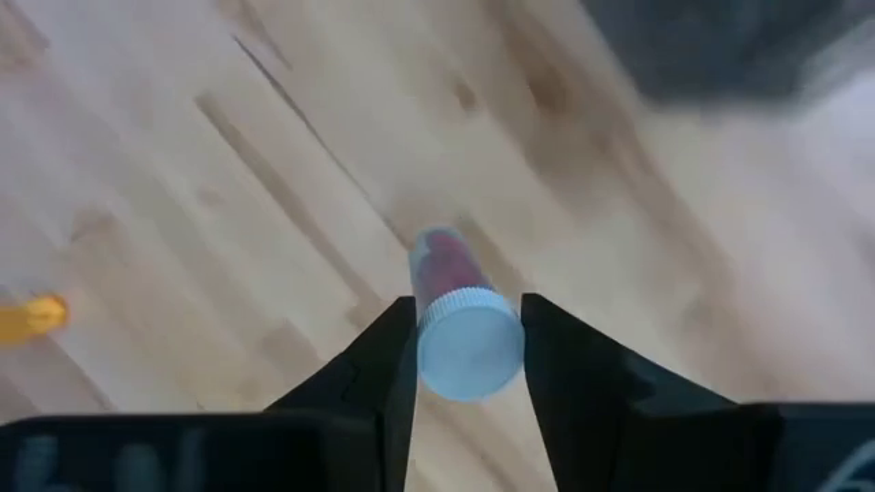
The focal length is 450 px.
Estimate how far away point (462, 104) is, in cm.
25.7
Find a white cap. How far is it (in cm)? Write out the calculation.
Pixel: (472, 336)
Edge pixels: (470, 287), (470, 401)
Span in the image = 401 - 287 = 114 px
True span ≈ 2.6 cm
Depth = focal length * true span / span in the image = 450 * 2.6 / 114 = 10.3 cm
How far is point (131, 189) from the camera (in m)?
0.276
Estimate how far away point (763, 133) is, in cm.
25.0
